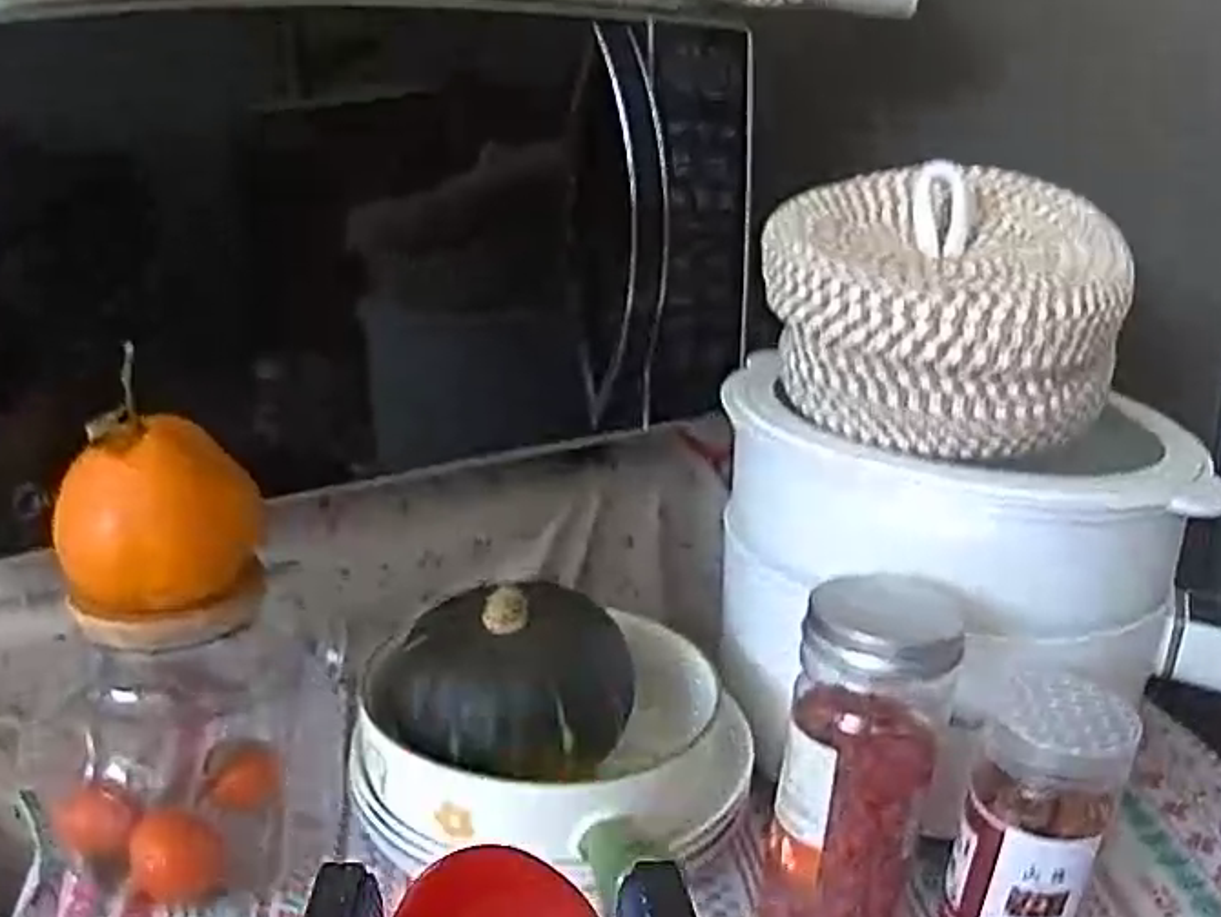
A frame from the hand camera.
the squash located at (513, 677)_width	0.101 m
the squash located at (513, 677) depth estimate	0.430 m
